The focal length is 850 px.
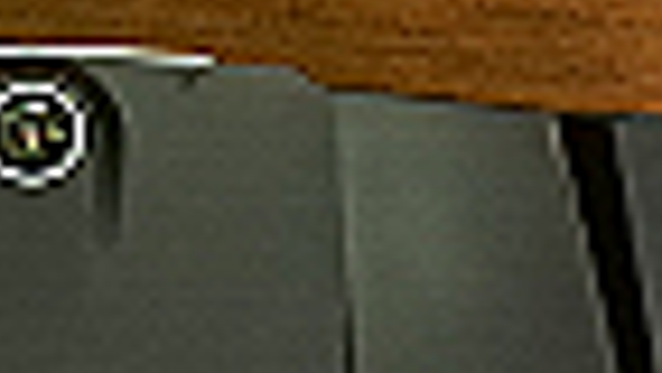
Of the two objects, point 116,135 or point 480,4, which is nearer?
point 116,135

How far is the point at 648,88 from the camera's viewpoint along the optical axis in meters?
0.909

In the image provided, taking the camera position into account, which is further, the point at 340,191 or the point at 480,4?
the point at 480,4

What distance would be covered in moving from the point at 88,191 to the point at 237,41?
356 millimetres

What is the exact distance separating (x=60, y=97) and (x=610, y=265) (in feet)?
1.153

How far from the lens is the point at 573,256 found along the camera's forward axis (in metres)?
0.559

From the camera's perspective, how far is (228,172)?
467 millimetres

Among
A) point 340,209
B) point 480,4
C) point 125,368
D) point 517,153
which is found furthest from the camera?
point 480,4

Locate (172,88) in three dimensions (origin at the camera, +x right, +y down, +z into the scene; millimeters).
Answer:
(-89, -55, 469)

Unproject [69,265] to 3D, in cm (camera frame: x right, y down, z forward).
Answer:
(-13.3, 4.0, 42.7)

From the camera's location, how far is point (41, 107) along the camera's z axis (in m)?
0.428

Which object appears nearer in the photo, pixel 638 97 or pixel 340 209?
pixel 340 209

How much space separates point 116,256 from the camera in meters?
0.436

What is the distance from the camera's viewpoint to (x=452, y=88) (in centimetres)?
81.7

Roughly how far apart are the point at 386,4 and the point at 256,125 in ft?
1.293

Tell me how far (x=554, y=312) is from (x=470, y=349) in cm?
6.4

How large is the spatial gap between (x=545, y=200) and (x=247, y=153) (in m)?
0.210

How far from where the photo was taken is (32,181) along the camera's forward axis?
426 millimetres

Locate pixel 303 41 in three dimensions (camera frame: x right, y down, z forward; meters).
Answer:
(-0.027, -0.138, 0.794)

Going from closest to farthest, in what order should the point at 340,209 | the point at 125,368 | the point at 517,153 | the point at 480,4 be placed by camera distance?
the point at 125,368, the point at 340,209, the point at 517,153, the point at 480,4

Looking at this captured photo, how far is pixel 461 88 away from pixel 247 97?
0.389 metres

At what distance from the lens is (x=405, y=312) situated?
509mm

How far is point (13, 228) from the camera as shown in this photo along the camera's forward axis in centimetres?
42.1
